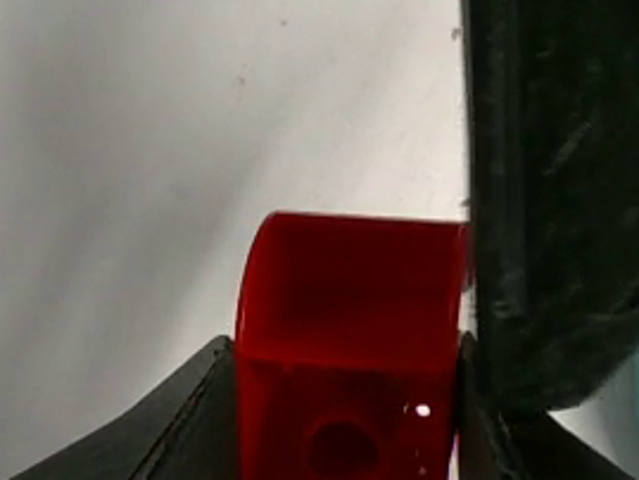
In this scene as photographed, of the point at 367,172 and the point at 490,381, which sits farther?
the point at 367,172

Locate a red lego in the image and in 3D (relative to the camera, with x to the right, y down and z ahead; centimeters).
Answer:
(343, 457), at (0.4, 3.2, 13.5)

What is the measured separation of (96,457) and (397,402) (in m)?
0.047

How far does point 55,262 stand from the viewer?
32.1cm

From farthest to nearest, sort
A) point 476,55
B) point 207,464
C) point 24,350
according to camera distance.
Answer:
1. point 24,350
2. point 207,464
3. point 476,55

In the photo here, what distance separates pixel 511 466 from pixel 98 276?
0.818ft

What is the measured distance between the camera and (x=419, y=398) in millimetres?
129

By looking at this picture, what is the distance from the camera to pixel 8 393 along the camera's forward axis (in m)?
0.302

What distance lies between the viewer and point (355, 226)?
0.140 metres

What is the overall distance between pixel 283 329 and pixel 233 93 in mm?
241

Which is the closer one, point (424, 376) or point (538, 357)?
point (538, 357)

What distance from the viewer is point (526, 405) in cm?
10.5

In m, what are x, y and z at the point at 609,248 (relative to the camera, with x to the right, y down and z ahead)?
(0.031, 0.001, 0.098)

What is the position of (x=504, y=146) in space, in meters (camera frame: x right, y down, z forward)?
(0.019, -0.010, 0.095)

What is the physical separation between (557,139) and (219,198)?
0.854 ft

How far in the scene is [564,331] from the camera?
0.330 feet

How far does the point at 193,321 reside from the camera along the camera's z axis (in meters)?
0.329

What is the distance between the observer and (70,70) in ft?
1.135
